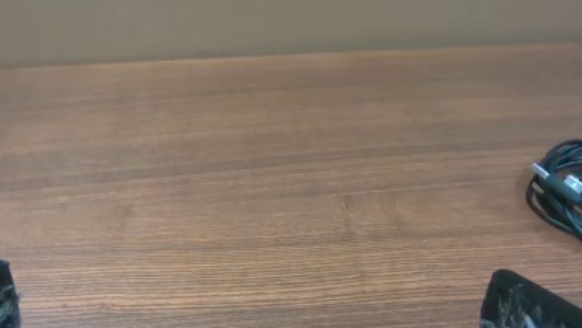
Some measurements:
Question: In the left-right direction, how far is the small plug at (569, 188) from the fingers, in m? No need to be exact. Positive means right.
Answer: 0.22

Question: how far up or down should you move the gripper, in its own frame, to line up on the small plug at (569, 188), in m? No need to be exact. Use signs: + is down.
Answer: 0.12

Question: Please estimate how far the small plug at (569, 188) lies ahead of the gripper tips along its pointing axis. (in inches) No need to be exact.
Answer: 8

